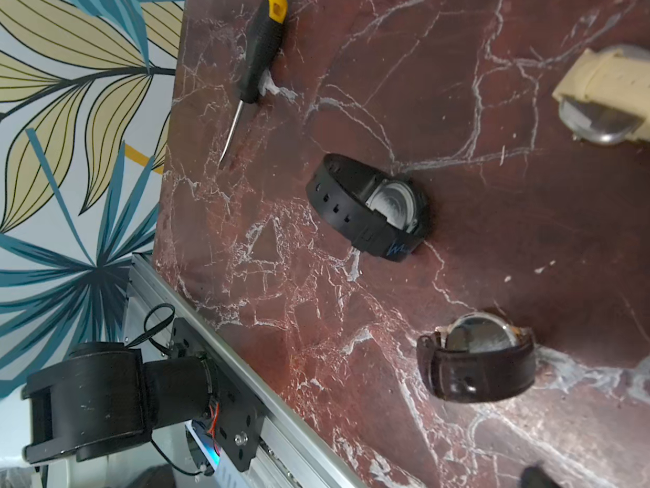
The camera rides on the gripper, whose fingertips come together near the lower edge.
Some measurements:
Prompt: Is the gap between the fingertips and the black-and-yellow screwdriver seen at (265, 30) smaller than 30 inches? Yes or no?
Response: Yes.

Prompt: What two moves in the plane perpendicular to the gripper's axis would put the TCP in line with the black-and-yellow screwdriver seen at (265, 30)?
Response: 2.6 inches left / 5.2 inches up.

